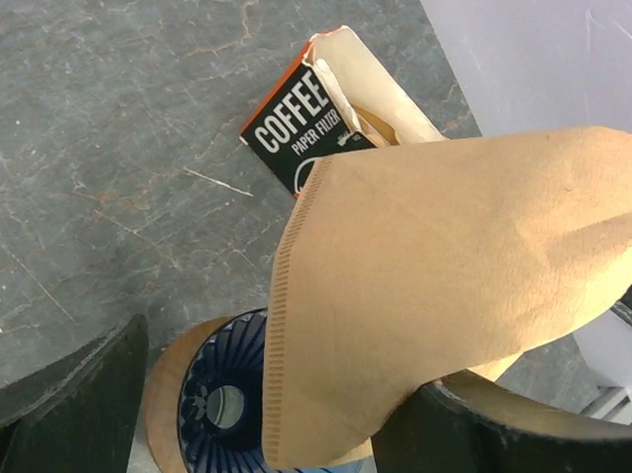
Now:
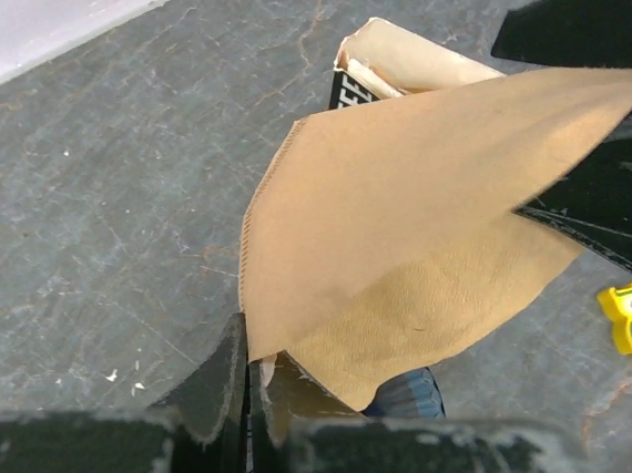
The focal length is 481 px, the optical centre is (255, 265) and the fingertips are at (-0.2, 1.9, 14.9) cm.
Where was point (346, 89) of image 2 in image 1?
[303, 84]
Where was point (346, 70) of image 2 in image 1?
[313, 67]
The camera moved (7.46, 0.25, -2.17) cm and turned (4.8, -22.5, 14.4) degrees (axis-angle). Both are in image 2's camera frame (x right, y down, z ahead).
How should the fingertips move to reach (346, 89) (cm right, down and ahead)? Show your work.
Match in image 1: (303, 84)
Lens distortion: small
Without the rotation = (303, 84) rotated by (-4.8, 22.5, -14.4) degrees = (457, 81)
Shift in x = 457 - 346 = 111 px
Pixels from centre = 457 - 255 = 202 px
Depth = (focal length * move right - pixels from centre * move ahead) / shift = (481 * 7.46 - 202 * (-2.17)) / 111 = (3588.26 - (-438.34)) / 111 = 4026.6 / 111 = 36.3 cm
Right of the camera = (x - centre x) * depth / focal length = (346 - 255) * 36.3 / 481 = 6.9 cm
Down from the camera = (y - centre y) * depth / focal length = (89 - 265) * 36.3 / 481 = -13.3 cm
From the fingertips = (right, down, depth) - fingertips = (6.9, -13.3, 36.3) - (-0.2, 1.9, 14.9) = (7.1, -15.2, 21.4) cm
If I closed now, would that point be between the fingertips? no
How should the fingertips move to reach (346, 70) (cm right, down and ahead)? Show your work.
Match in image 1: (313, 67)
Lens distortion: small
Without the rotation = (313, 67) rotated by (-4.8, 22.5, -14.4) degrees = (464, 60)
Shift in x = 464 - 346 = 118 px
Pixels from centre = 464 - 255 = 209 px
Depth = (focal length * move right - pixels from centre * move ahead) / shift = (481 * 7.46 - 209 * (-2.17)) / 118 = (3588.26 - (-453.53)) / 118 = 4041.79 / 118 = 34.3 cm
Right of the camera = (x - centre x) * depth / focal length = (346 - 255) * 34.3 / 481 = 6.5 cm
Down from the camera = (y - centre y) * depth / focal length = (70 - 265) * 34.3 / 481 = -13.9 cm
From the fingertips = (right, down, depth) - fingertips = (6.5, -13.9, 34.3) - (-0.2, 1.9, 14.9) = (6.7, -15.8, 19.4) cm
If I closed now, would that point be between the fingertips? no
